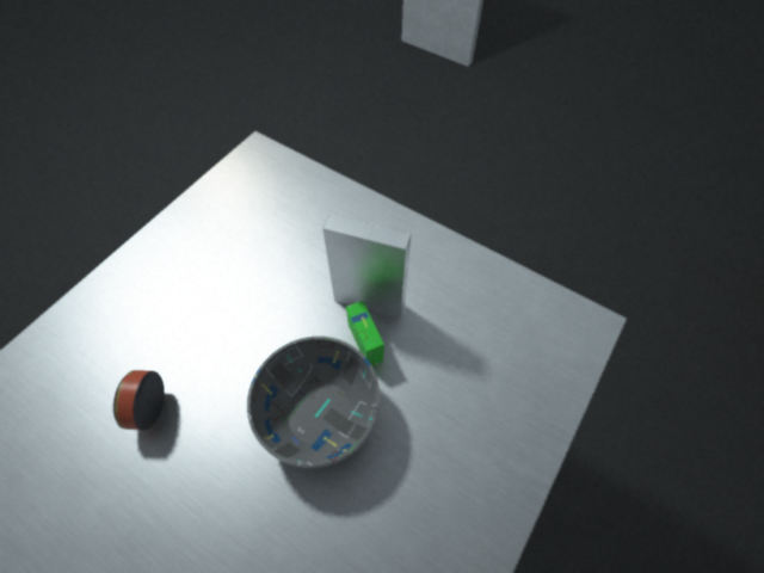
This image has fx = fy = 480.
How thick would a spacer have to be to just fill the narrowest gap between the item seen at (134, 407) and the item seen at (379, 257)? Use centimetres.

29

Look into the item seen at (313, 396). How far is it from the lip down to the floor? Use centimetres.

7

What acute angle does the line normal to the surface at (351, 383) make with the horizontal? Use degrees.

45

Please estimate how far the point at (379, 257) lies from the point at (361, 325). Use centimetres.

12

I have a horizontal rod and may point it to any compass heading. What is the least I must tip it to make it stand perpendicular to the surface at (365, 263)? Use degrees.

0

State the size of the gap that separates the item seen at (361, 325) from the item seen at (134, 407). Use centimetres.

29

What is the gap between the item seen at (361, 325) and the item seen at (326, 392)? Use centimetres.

1

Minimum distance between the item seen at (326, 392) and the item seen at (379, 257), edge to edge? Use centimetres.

10

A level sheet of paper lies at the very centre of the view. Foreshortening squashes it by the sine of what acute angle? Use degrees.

59

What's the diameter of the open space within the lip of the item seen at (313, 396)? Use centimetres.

17

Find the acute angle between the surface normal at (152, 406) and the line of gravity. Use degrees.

90

